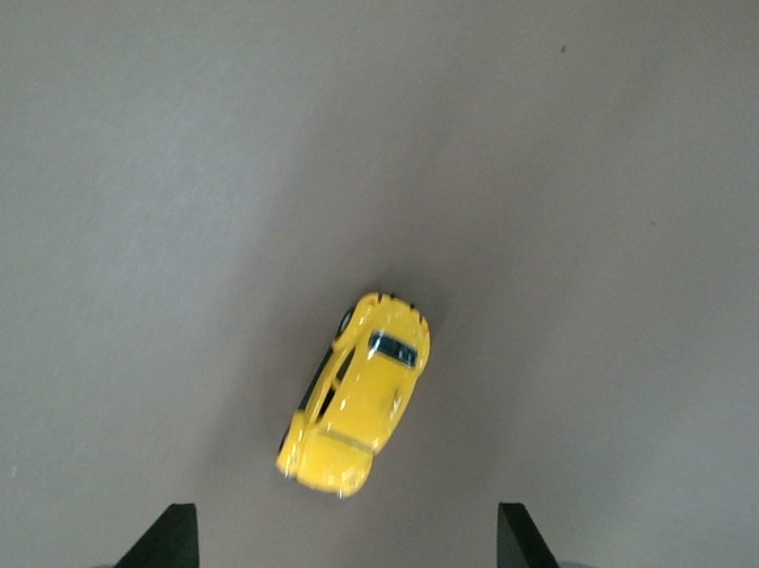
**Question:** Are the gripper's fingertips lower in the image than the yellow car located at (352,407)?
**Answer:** yes

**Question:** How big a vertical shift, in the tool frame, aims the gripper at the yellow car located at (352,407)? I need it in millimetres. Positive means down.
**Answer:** -15

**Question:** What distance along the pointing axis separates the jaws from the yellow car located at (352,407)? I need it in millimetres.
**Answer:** 75

